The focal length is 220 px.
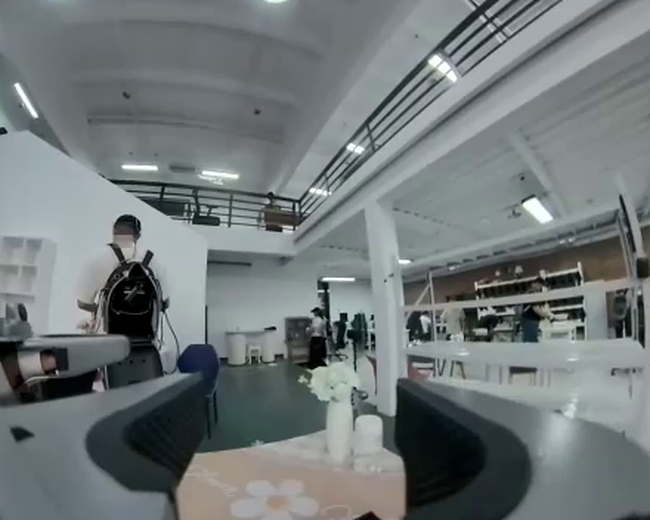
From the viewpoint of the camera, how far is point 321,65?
13.441 feet

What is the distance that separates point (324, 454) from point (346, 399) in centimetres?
21.3

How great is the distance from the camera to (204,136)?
17.891 feet

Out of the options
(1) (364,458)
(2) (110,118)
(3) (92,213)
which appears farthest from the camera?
(2) (110,118)

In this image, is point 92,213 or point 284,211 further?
point 284,211

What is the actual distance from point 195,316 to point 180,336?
0.28 m

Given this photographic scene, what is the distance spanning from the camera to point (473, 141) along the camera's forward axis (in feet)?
4.97

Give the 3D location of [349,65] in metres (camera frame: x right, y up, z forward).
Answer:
(0.524, 3.478, 3.334)

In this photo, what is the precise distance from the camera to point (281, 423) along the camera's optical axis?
1.99 meters

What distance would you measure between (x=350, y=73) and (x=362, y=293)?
6288 millimetres

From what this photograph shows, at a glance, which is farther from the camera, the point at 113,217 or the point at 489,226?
the point at 489,226

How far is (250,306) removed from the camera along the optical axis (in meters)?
4.99

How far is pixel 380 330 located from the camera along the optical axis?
2.27m

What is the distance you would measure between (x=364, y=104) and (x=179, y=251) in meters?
5.62

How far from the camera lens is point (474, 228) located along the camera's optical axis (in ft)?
13.16

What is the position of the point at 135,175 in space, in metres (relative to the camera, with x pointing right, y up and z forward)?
(-6.753, 3.200, 6.156)

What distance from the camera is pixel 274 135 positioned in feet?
19.62

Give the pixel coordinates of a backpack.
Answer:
(127, 297)
